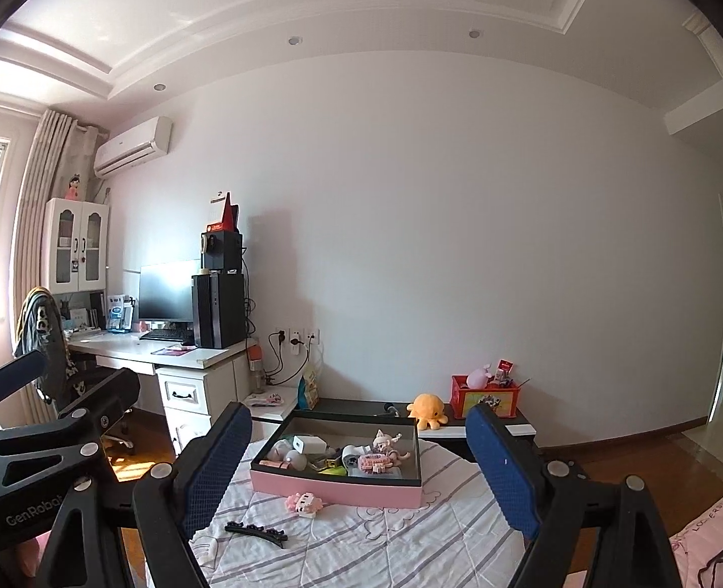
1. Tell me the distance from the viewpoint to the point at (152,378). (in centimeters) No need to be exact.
187 centimeters from the camera.
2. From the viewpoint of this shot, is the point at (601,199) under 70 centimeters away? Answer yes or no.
No.
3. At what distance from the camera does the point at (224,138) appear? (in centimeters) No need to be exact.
Maybe 172 centimeters.
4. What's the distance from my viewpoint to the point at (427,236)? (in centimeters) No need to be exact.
Roughly 159 centimeters from the viewpoint.
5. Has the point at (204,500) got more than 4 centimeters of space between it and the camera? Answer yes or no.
Yes.
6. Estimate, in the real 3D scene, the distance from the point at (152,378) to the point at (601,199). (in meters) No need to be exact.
Best guess: 3.33 meters.
